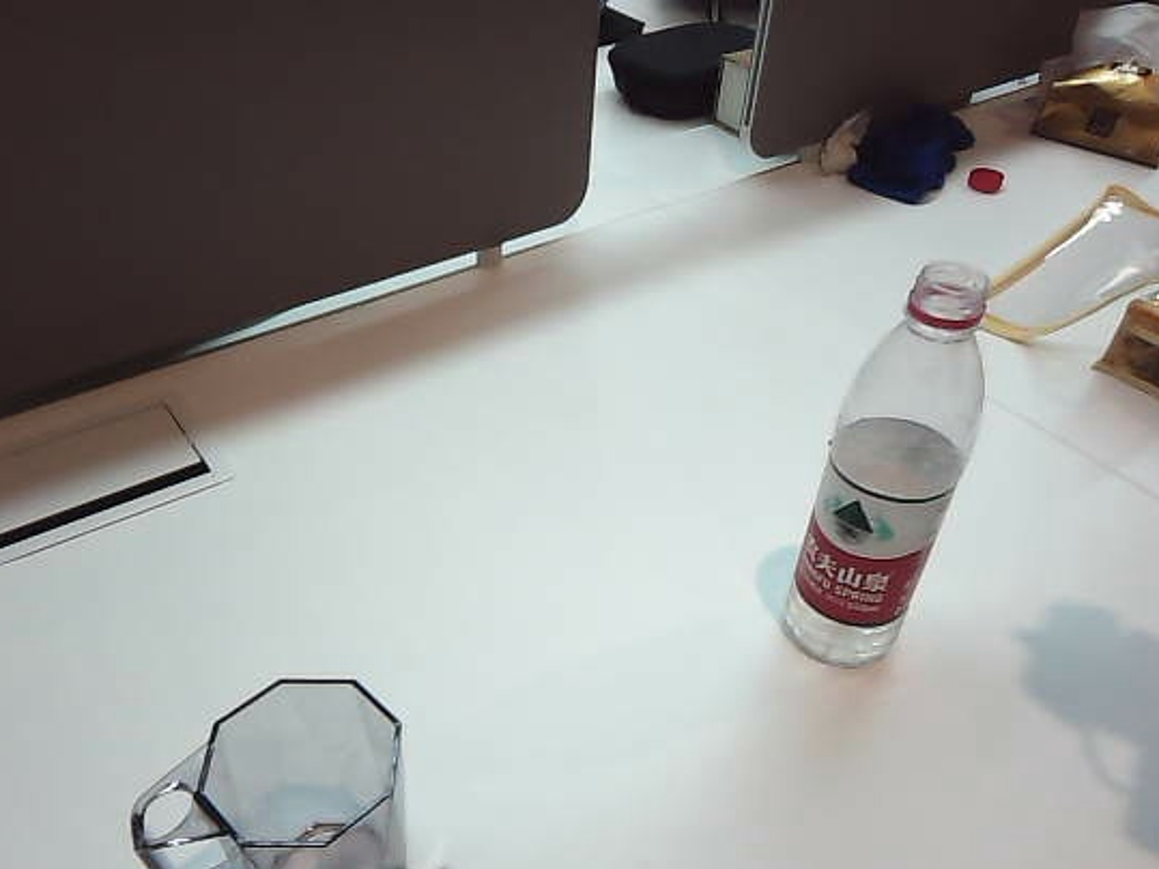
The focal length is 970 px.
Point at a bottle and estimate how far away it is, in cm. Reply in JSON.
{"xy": [882, 506], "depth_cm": 46.4}
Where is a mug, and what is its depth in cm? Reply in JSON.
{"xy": [284, 807], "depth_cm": 45.9}
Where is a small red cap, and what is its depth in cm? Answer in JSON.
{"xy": [983, 179], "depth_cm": 100.2}
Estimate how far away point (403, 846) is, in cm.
44.1
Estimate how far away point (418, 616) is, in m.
0.580
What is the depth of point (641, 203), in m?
0.981
